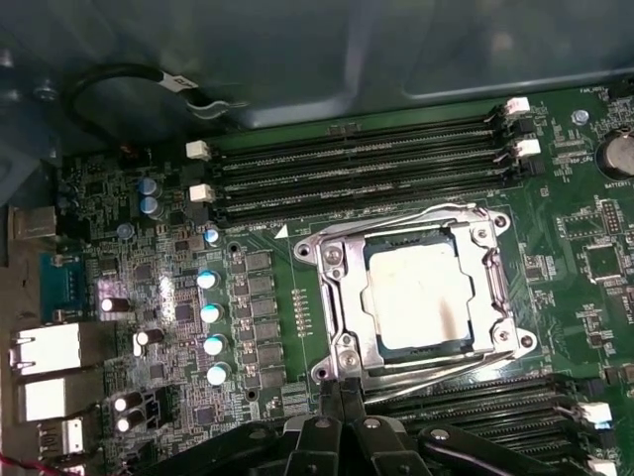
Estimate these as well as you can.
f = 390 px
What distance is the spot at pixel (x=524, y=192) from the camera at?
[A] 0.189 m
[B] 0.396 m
A
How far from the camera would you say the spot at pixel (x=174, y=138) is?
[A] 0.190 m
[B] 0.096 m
A
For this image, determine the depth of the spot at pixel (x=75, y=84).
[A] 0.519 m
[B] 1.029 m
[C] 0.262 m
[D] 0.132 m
D
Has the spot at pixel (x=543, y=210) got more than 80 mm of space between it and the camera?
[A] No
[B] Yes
B
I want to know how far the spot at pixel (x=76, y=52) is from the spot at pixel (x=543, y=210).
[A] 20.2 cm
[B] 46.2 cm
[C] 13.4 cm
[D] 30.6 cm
A
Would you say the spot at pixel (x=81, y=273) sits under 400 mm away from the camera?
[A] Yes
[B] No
A
